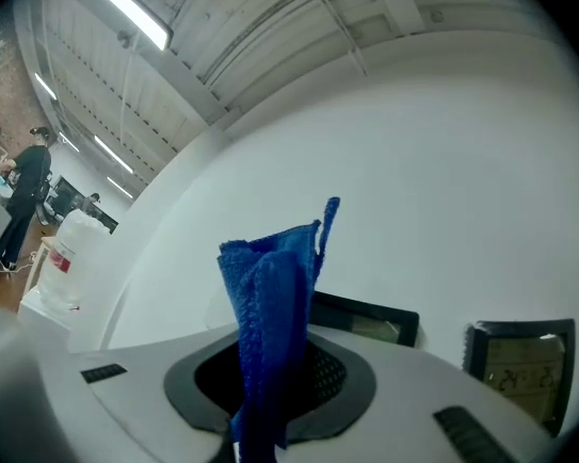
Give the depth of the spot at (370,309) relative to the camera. 8.7 centimetres
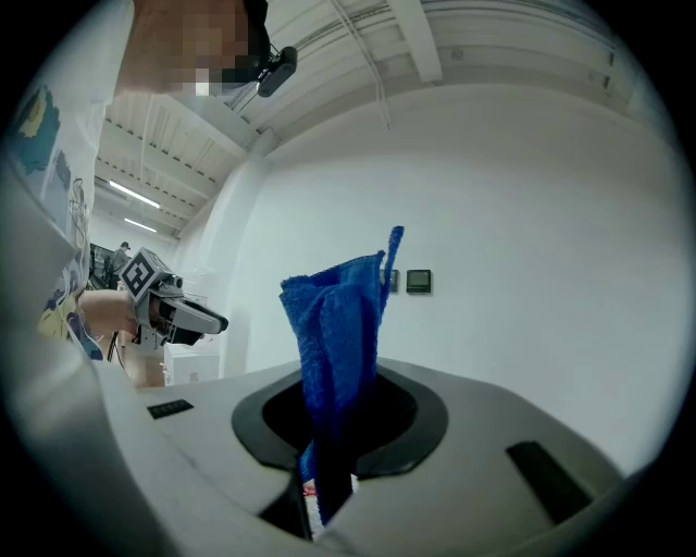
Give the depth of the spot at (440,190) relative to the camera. 59.8 centimetres
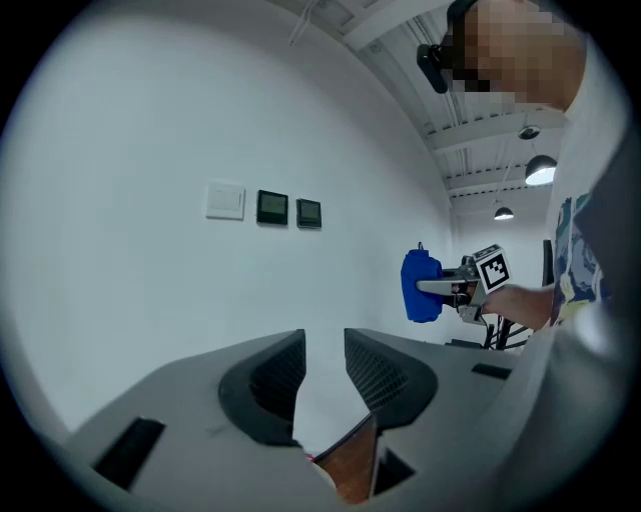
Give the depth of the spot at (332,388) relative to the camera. 47.9 centimetres
